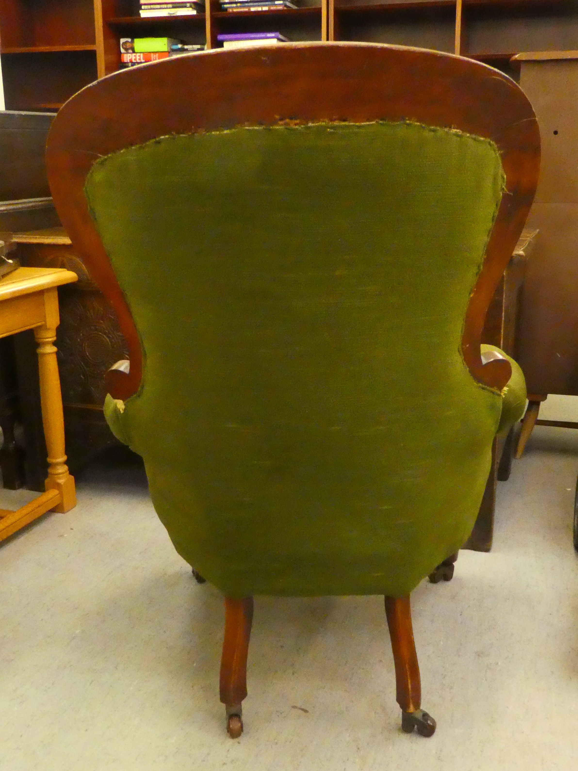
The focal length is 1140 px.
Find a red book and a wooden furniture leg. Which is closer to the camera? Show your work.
Red book: at (142, 57), depth ~ 374.2 cm
Wooden furniture leg: at (54, 407), depth ~ 241.0 cm
Comparison: 241.0 < 374.2
Answer: wooden furniture leg
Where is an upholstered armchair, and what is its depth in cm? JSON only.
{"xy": [306, 308], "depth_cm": 168.2}
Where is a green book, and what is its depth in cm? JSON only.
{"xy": [147, 44], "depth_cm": 371.5}
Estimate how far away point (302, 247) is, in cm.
165.6
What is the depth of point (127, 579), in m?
2.228
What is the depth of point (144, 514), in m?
2.458
